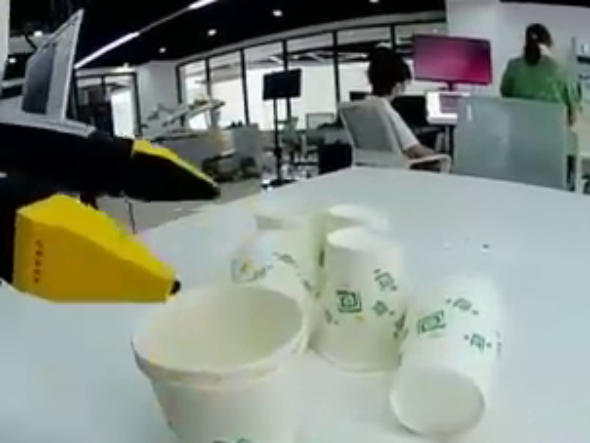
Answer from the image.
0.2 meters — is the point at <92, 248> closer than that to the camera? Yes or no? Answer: Yes
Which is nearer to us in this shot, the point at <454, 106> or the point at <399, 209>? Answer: Of the point at <454, 106> and the point at <399, 209>, the lower depth value goes to the point at <399, 209>.
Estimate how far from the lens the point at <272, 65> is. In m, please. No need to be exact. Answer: The camera is separated from the point at <272, 65> by 5.5 meters.
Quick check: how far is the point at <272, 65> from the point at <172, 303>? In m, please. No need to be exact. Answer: The point at <172, 303> lies at a distance from the point at <272, 65> of about 5.8 meters.
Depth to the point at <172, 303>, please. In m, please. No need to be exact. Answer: The camera is separated from the point at <172, 303> by 0.2 meters.
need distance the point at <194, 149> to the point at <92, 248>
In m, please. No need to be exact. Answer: As the crow flies, the point at <194, 149> to the point at <92, 248> is 5.3 meters.
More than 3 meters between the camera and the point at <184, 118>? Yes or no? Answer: Yes
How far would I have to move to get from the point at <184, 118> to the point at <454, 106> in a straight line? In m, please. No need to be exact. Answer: The distance separating the point at <184, 118> and the point at <454, 106> is roughly 3.5 meters.
